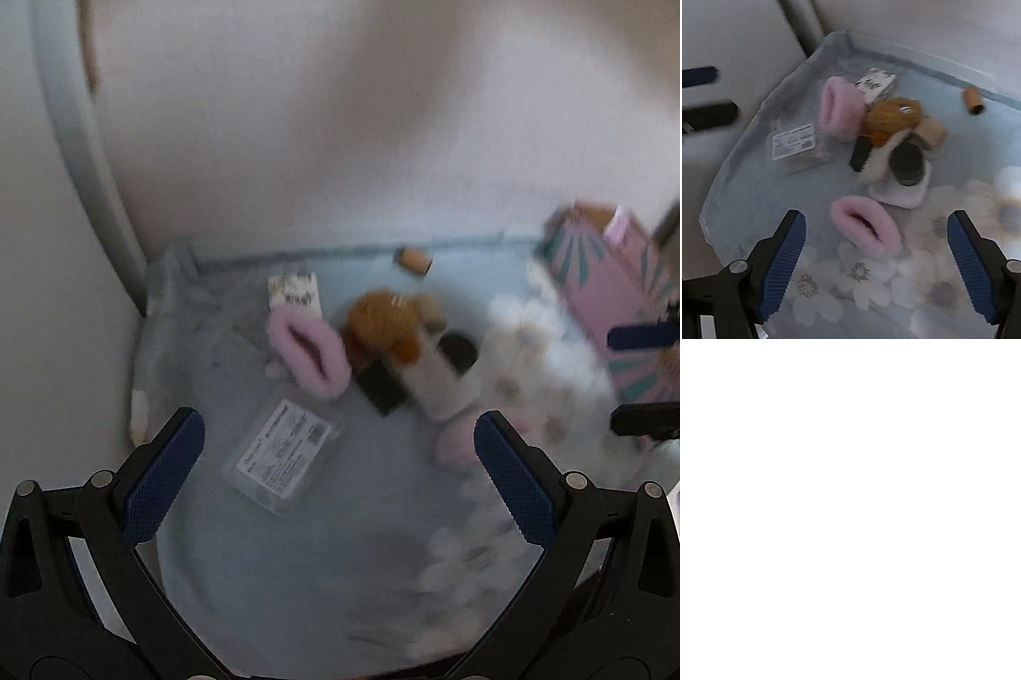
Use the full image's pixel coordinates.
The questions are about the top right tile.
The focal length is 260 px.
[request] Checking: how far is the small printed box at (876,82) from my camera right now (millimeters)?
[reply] 354
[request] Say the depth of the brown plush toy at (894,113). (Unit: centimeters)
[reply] 27.8
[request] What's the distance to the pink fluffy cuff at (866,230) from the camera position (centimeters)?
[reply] 24.5
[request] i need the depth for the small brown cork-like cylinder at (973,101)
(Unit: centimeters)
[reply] 29.8
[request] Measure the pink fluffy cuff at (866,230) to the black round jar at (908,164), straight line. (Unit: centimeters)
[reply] 7.8
